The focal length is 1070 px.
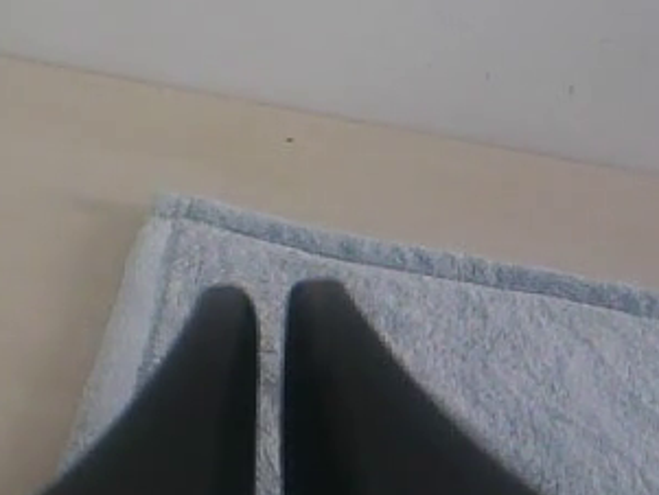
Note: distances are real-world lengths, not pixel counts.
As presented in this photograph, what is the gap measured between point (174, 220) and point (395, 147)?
0.602ft

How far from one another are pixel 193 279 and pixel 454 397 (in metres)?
0.129

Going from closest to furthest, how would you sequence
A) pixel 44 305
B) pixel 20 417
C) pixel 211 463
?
pixel 211 463, pixel 20 417, pixel 44 305

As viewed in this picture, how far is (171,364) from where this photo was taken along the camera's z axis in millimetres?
96

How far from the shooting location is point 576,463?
446 millimetres

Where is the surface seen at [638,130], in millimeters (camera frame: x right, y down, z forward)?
(195, -75, 691)

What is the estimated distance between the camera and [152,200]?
56.4cm

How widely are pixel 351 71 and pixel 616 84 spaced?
16.4 centimetres

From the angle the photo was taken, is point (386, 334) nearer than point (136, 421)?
No

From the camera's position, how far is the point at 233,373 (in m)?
0.095

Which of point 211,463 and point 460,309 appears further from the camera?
point 460,309

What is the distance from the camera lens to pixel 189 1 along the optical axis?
65.9cm

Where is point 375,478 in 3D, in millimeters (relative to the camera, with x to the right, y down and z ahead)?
(3, 16, 78)

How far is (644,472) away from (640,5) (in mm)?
310

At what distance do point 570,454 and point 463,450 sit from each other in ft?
1.251

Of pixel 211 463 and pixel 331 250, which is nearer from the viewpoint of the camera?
pixel 211 463

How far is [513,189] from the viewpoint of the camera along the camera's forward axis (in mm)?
650

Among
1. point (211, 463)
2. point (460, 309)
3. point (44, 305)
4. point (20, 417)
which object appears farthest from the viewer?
point (460, 309)

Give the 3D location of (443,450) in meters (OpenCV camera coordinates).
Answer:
(0.008, 0.015, 0.084)

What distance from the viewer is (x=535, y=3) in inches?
25.50

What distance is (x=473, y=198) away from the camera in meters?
0.632

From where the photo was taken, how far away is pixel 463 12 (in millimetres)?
653

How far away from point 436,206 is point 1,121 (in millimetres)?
255
